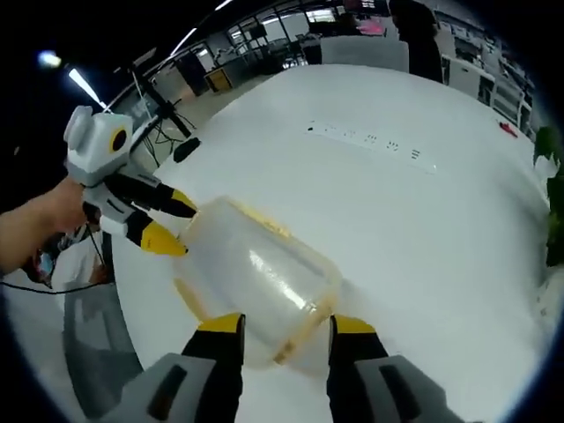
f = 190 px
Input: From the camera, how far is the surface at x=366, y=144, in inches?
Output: ~11.1 inches
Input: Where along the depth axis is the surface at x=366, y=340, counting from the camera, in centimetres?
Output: ~7.3 centimetres
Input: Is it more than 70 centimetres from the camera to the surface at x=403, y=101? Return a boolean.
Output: False
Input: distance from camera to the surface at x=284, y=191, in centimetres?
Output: ~28.3 centimetres
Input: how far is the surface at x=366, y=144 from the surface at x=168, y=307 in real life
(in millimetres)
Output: ~439 millimetres
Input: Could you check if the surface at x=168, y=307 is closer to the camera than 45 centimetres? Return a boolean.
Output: True
